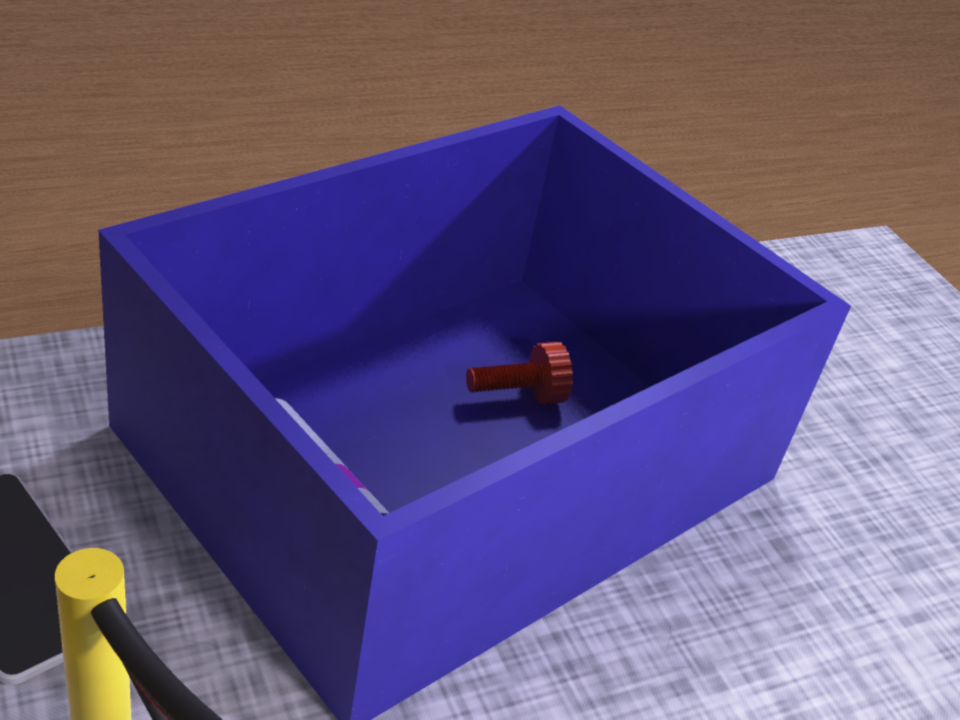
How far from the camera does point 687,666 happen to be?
77.5 cm

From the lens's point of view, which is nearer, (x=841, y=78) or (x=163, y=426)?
(x=163, y=426)

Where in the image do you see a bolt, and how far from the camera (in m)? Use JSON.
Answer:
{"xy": [536, 374], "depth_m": 0.925}

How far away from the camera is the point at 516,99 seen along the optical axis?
2809 millimetres

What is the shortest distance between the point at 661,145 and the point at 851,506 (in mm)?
1935

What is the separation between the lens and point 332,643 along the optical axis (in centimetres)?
67.5

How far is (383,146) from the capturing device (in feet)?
8.364

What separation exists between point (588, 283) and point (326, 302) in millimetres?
227

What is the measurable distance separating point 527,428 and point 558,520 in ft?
0.692

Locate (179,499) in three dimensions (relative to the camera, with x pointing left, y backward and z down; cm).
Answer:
(19.9, -79.3, 9.2)

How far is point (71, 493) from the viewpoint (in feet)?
2.639

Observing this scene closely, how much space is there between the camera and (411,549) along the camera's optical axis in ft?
2.029

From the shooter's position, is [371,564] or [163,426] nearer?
[371,564]

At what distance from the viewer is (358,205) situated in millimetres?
873

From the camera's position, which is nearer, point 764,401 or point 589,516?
point 589,516

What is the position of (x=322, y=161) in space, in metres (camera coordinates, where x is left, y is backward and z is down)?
(0.325, -2.465, -0.409)

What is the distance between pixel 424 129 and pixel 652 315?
176.3 cm

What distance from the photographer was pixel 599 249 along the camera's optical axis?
0.977 metres
